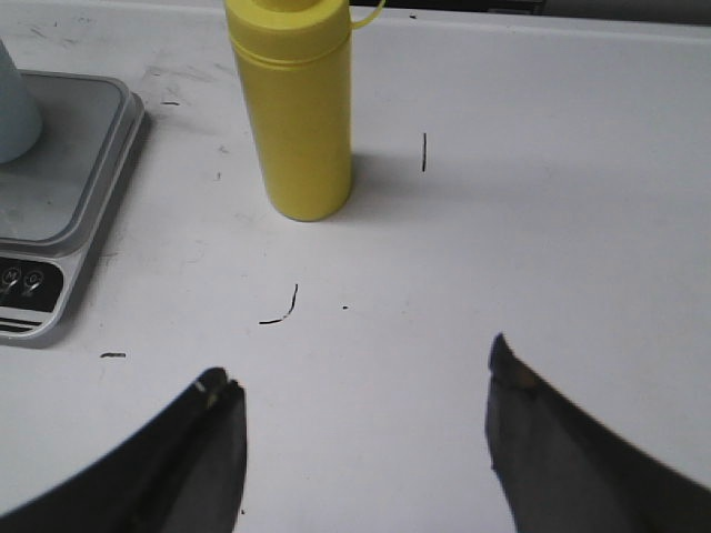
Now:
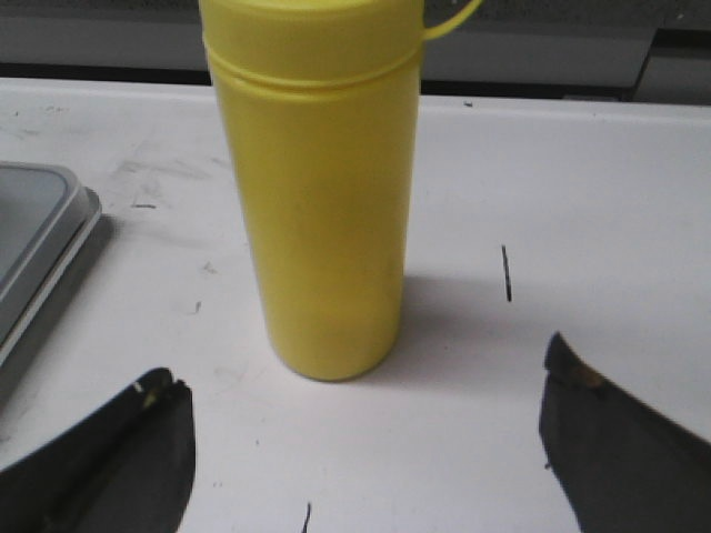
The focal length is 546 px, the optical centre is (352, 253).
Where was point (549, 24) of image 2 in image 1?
out of view
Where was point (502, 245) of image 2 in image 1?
[424, 132]
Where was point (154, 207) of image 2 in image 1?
[178, 104]
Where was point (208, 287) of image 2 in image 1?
[224, 163]
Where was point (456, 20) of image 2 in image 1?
[365, 19]
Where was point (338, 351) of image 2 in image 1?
[310, 203]
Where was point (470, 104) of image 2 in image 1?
[414, 16]
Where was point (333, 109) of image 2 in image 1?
[300, 73]
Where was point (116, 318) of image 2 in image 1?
[166, 184]
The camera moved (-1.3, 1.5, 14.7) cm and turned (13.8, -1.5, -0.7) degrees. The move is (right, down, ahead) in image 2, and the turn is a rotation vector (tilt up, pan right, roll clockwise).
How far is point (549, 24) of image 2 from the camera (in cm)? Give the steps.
In image 1: out of view, so can't triangulate
Depth ≈ 35.9 cm
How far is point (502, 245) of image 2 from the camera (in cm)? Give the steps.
In image 1: (424, 132)
Lens distortion: small
Without the rotation = (424, 132) rotated by (-13.8, 1.5, 0.7) degrees = (437, 266)
Disparity in x = 437 - 502 = -65 px
Pixels from centre = 437 - 352 = 85 px
Depth = (focal length * move right - pixels from centre * move ahead) / disparity = (546 * (-1.3) - 85 * 14.7) / (-65) = (-709.8 - 1249.5) / (-65) = -1959.3 / (-65) = 30.1 cm
